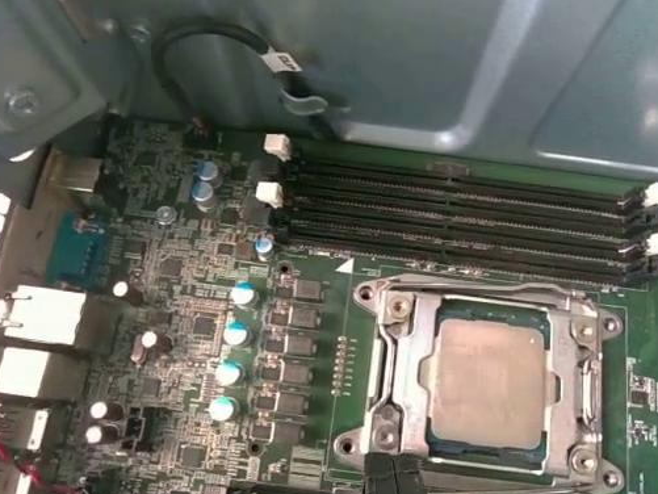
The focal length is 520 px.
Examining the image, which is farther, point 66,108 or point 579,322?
point 579,322

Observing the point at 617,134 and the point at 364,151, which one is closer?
the point at 617,134

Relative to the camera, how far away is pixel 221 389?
186 mm

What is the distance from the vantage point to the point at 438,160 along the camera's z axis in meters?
0.21

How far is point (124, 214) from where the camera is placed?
21.0 centimetres

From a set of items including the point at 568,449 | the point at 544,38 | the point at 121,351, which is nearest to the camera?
the point at 544,38

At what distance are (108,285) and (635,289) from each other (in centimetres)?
20.2

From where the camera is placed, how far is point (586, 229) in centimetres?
20.1

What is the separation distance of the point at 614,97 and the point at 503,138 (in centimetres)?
4.2

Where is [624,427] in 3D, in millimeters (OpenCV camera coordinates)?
(107, 66, 179)

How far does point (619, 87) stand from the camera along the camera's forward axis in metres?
0.16

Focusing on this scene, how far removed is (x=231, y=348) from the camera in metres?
0.19

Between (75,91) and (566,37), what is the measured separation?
0.471 ft

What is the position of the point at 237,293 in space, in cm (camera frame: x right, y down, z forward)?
(-3.3, 1.7, 19.0)

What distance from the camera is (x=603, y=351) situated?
18.8cm

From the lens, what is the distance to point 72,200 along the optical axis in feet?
0.64

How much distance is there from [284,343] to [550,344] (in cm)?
9.7
